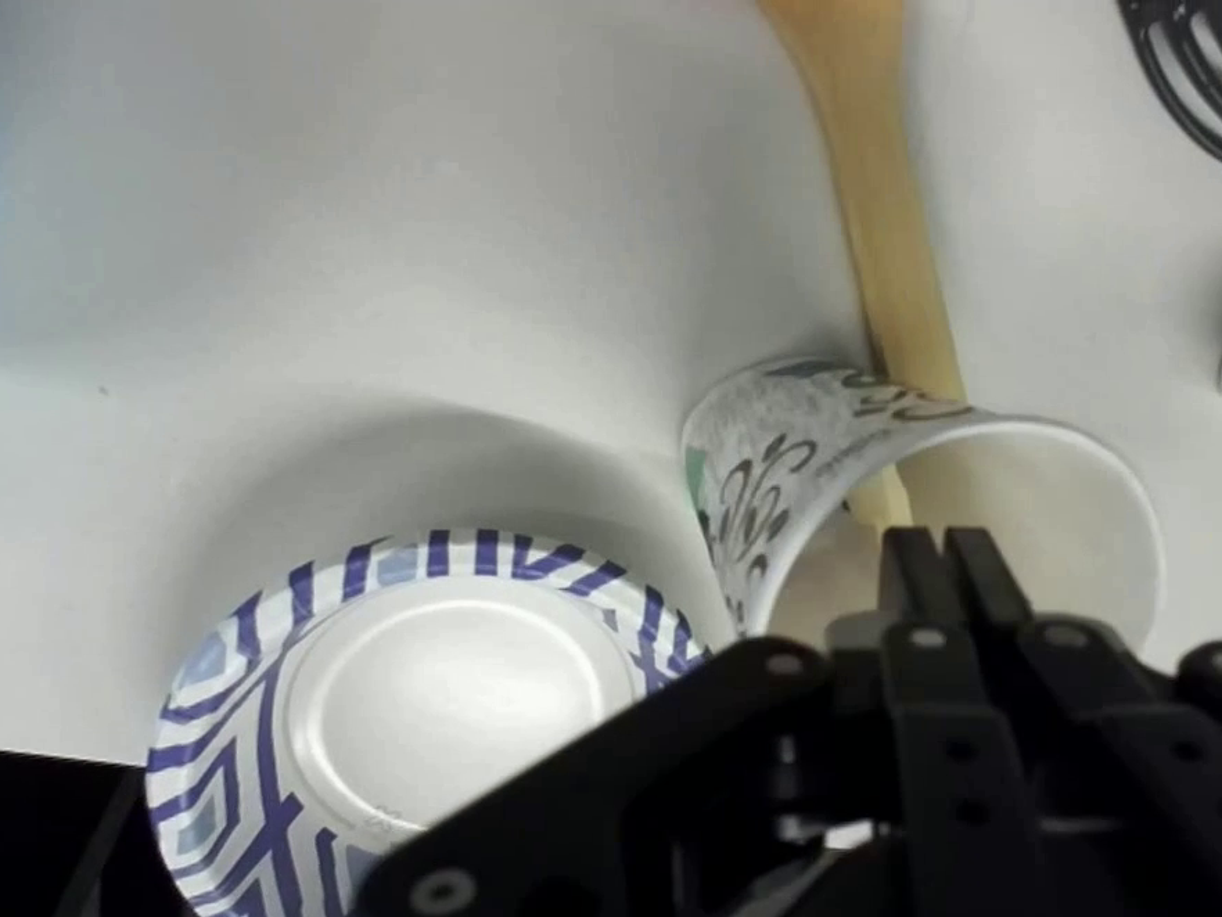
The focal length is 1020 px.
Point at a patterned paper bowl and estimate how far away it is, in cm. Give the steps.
Pixel: (435, 655)
Opposite edges: (191, 904), (560, 544)
Apparent span = sqrt((560 - 191)^2 + (904 - 544)^2) = 516 px
True span ≈ 13.3 cm
Distance = focal length * true span / apparent span = 1020 * 13.3 / 516 = 26.3 cm
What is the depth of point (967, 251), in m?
0.29
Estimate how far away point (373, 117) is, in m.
0.24
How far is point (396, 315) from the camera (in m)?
0.26
